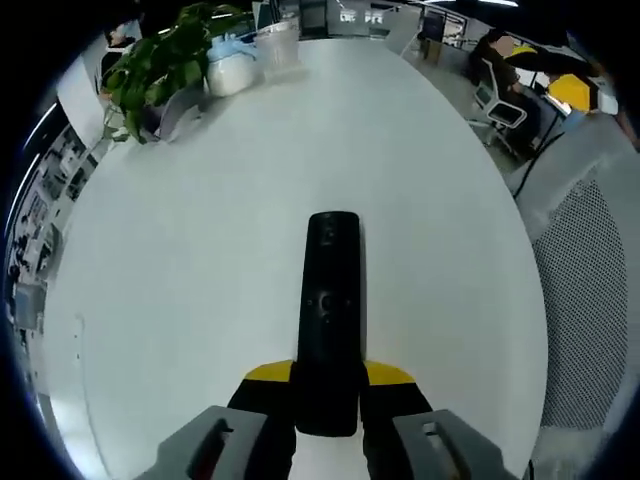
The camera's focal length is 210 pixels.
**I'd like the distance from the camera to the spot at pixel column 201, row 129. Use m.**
0.258 metres.

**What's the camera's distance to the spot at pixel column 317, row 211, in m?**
0.170 metres.

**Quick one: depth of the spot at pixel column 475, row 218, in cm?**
16.3 centimetres.

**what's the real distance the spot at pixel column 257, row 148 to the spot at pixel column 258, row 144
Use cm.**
0.8 centimetres.

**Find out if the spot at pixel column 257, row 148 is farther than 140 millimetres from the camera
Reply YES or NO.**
YES.

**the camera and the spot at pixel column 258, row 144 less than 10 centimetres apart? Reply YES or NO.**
NO.

